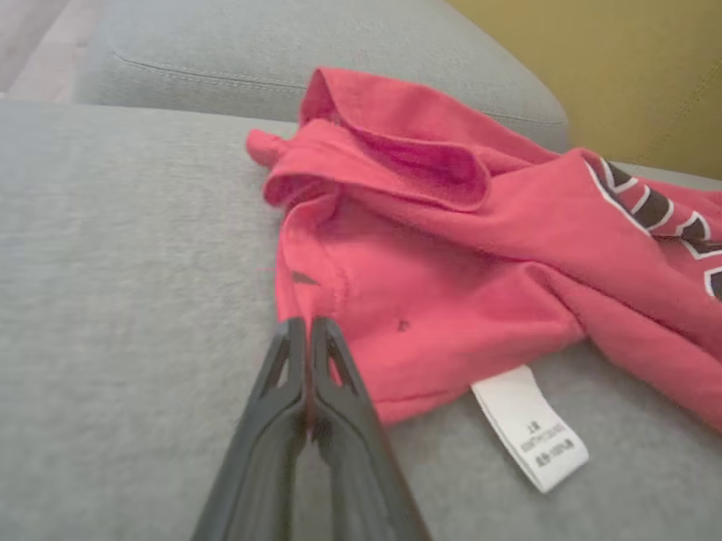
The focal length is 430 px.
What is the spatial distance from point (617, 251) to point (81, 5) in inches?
69.25

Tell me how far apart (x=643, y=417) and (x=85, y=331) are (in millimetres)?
177

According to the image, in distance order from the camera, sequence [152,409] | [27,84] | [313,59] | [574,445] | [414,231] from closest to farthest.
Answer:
[152,409] < [574,445] < [414,231] < [313,59] < [27,84]

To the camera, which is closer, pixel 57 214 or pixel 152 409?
pixel 152 409

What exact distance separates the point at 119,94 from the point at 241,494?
40.8 centimetres

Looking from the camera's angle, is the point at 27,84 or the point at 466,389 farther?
the point at 27,84

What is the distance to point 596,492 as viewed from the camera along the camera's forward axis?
123 mm

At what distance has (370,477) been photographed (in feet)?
0.21

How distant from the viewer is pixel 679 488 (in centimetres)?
13.2

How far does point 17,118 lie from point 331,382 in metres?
0.21

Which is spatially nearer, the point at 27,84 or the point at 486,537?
the point at 486,537

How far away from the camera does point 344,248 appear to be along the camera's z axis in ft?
0.48

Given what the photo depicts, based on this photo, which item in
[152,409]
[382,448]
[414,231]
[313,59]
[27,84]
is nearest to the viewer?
[382,448]

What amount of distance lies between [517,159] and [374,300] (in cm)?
9.4

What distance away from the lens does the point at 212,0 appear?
0.45 m

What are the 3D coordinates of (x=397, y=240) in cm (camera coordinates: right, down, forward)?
(1.2, -1.0, 15.4)

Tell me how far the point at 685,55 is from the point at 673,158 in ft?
0.36

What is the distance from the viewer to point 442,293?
14.8cm

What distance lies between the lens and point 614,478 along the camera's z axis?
0.419 feet

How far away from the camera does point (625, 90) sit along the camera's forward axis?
1.808ft

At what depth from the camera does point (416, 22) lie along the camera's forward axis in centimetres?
56.5

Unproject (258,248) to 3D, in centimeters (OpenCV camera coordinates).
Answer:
(-3.8, -0.8, 15.8)

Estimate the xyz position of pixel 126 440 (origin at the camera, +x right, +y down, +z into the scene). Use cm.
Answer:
(-5.6, 4.1, 9.6)
